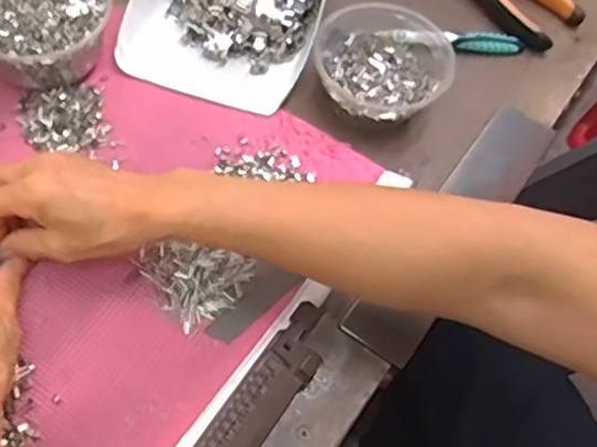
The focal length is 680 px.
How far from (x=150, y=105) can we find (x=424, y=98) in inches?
8.39

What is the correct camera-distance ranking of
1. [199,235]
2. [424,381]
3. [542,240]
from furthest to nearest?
[424,381], [199,235], [542,240]

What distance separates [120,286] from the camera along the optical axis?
1.495ft

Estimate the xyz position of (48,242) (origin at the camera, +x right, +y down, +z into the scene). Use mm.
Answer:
(-160, 12, 413)

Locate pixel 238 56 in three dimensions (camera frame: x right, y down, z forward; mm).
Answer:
(-52, -140, 562)

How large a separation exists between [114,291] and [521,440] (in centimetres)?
40.9

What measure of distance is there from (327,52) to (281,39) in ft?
0.130

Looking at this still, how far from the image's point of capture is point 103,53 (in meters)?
0.543

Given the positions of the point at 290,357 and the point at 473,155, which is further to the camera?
the point at 473,155

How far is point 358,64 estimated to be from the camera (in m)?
0.570

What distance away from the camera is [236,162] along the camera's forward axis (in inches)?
20.26

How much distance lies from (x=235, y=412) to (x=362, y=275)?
0.382 feet

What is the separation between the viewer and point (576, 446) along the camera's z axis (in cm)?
63.0

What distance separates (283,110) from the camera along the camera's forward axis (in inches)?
21.49

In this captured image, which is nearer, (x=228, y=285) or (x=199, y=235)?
(x=199, y=235)

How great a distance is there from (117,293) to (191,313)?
0.053 meters

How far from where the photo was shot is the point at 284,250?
0.404 m

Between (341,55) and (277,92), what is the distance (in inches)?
2.55

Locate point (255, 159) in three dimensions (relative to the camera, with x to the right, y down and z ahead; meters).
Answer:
(-0.035, -0.049, 0.515)

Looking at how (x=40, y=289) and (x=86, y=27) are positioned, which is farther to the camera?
(x=86, y=27)

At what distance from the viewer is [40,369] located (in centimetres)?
41.8

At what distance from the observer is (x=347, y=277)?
409mm

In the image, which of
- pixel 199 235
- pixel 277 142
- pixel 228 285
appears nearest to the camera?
pixel 199 235
